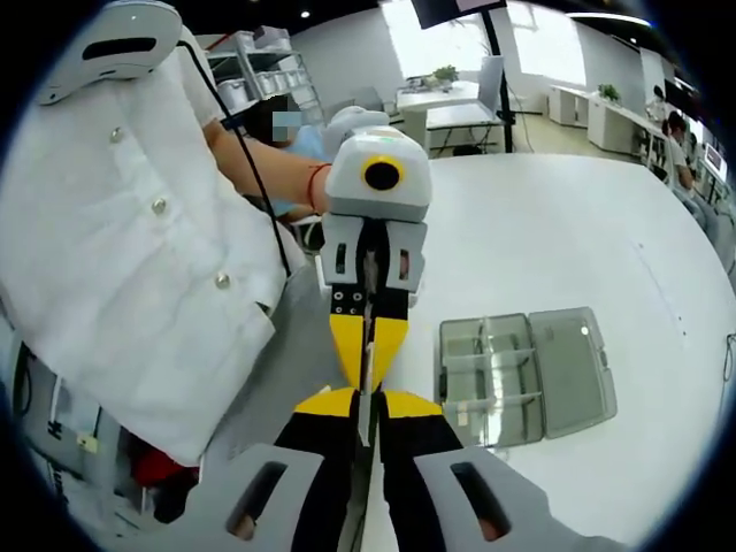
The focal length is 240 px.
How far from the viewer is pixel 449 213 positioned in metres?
0.51

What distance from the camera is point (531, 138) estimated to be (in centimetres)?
236.2

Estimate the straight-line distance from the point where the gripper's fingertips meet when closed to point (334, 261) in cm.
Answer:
9.1

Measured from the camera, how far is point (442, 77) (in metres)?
2.16

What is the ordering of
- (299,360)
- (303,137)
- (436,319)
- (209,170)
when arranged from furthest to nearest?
(303,137) → (436,319) → (299,360) → (209,170)

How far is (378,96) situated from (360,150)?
4.02 m

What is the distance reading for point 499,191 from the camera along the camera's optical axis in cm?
51.2

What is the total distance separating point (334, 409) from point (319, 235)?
1259mm

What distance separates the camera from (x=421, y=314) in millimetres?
364

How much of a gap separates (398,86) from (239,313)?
4347 millimetres

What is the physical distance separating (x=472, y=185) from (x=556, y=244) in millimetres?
280

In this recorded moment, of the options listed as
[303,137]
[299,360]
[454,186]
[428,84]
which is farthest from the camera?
[428,84]

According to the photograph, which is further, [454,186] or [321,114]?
[321,114]

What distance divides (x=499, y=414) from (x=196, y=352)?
0.32m

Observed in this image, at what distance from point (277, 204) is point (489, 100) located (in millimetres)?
995

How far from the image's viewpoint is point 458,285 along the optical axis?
0.38m

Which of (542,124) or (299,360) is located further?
(542,124)

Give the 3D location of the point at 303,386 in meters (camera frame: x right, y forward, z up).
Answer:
(-0.075, 0.250, -0.120)

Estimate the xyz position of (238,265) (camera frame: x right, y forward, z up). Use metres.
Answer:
(-0.115, 0.193, 0.014)

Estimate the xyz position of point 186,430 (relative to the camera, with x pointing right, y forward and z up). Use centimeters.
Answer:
(-15.7, 13.5, -12.9)

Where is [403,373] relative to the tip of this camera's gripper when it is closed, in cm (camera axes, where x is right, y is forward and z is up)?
(4.2, 18.5, -6.3)

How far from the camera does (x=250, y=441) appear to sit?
7.22 inches

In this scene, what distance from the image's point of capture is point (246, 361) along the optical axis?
0.19 metres

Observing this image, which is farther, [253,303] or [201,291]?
[253,303]

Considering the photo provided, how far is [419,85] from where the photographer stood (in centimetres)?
238.2

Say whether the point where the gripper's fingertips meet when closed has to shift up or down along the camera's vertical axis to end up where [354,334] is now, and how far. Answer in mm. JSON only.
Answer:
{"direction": "up", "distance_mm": 30}

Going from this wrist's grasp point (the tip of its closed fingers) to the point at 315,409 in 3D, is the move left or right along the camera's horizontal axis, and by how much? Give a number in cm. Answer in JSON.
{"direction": "left", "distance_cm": 2.4}
